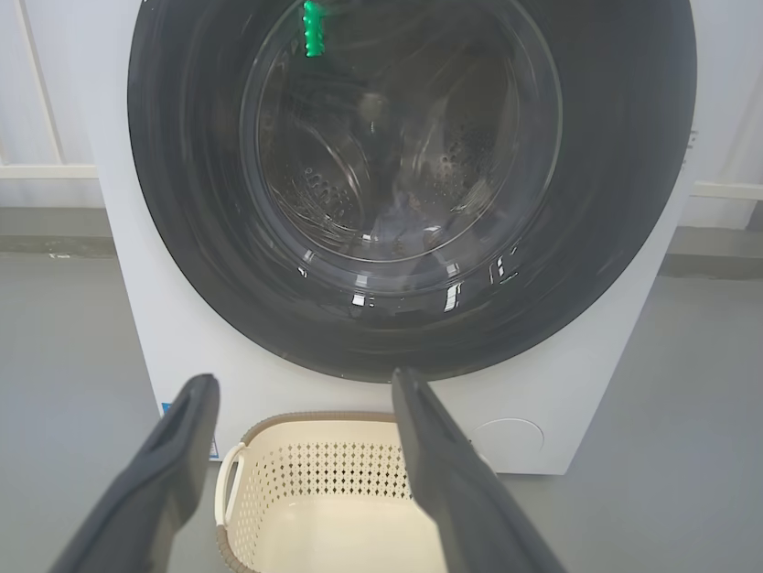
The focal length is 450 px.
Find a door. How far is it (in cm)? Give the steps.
Position in the image: (190, 214)
Edges: (140, 183), (672, 183)
Span in the image = 672 − 140 = 532 px
Physical span ≈ 46.0 cm
Distance = focal length × physical span / span in the image = 450 × 46.0 / 532 = 38.9 cm
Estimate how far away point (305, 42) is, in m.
0.390
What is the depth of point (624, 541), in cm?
54.3
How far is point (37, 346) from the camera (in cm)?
88.4
